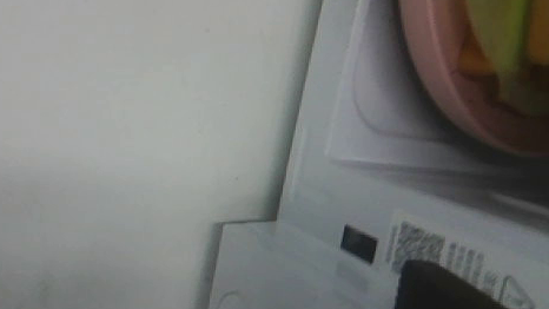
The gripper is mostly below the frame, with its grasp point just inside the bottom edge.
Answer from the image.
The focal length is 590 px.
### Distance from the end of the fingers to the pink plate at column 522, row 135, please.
0.267 m

